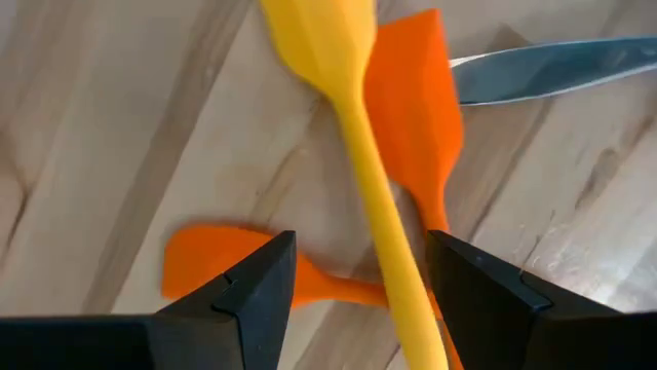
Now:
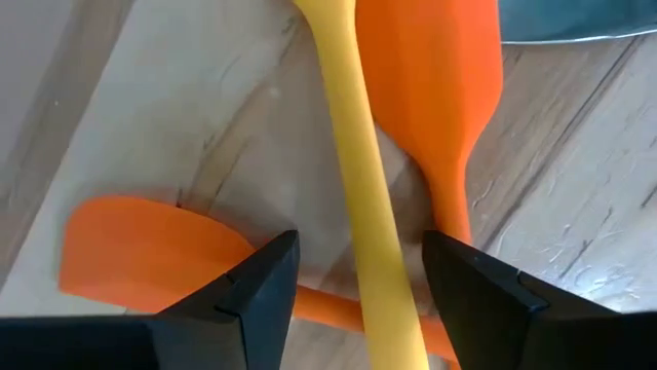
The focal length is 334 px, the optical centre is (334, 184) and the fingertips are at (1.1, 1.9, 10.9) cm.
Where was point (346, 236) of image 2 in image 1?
[367, 239]
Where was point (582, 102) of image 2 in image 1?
[521, 140]
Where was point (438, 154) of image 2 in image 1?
[423, 183]
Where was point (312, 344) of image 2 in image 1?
[347, 319]
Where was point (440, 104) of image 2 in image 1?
[421, 151]
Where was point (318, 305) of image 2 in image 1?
[350, 289]
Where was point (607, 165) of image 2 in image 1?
[546, 181]
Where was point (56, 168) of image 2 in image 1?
[155, 210]
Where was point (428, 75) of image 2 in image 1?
[411, 132]
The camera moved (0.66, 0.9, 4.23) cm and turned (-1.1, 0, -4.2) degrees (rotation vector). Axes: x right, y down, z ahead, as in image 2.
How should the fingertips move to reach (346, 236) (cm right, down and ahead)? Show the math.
In image 1: (367, 239)
Lens distortion: small, but the parallax is too slight for a reliable depth
Estimated depth ≈ 11.0 cm
Right of the camera = (x - centre x) * depth / focal length = (346 - 334) * 11.0 / 334 = 0.4 cm
Down from the camera = (y - centre y) * depth / focal length = (236 - 184) * 11.0 / 334 = 1.7 cm
Offset = (right, down, depth) - fingertips = (0.4, 1.7, 11.0) - (1.1, 1.9, 10.9) = (-0.7, -0.2, 0.1) cm
Between the fingers? yes
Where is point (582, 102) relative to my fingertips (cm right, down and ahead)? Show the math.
In image 1: (521, 140)
Lens distortion: small
With the camera's turn undone = (521, 140) rotated by (1.1, 0, 4.2) degrees = (524, 147)
Parallax in x = 524 - 582 = -58 px
Pixels from centre = 524 - 334 = 190 px
Depth = (focal length * move right - pixels from centre * move ahead) / parallax = (334 * 0.66 - 190 * 4.23) / (-58) = (220.44 - 803.7) / (-58) = -583.26 / (-58) = 10.1 cm
Right of the camera = (x - centre x) * depth / focal length = (582 - 334) * 10.1 / 334 = 7.5 cm
Down from the camera = (y - centre y) * depth / focal length = (102 - 184) * 10.1 / 334 = -2.5 cm
Offset = (right, down, depth) - fingertips = (7.5, -2.5, 10.1) - (1.1, 1.9, 10.9) = (6.4, -4.4, -0.8) cm
Between the fingers? no
